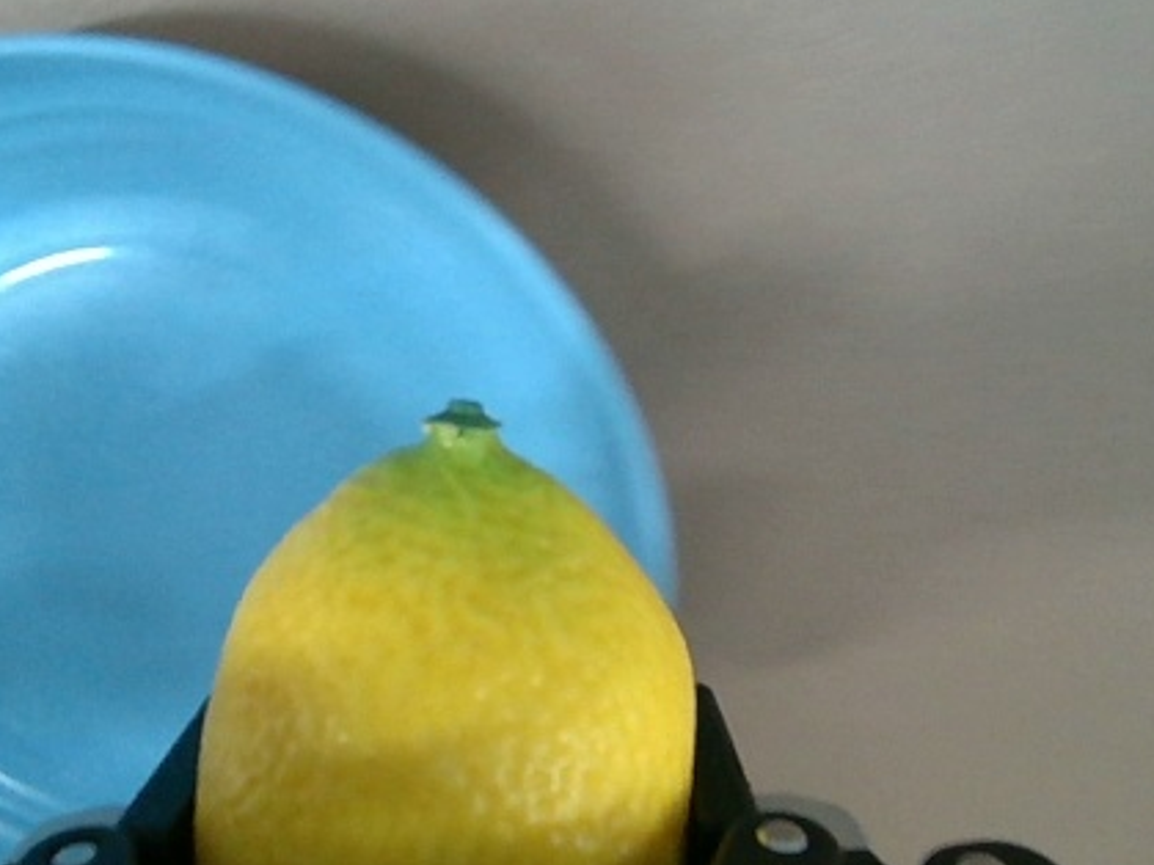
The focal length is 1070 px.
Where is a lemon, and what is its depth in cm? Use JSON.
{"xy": [447, 747], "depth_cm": 11.3}
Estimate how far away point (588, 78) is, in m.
0.189
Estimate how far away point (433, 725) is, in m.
0.114
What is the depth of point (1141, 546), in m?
0.214
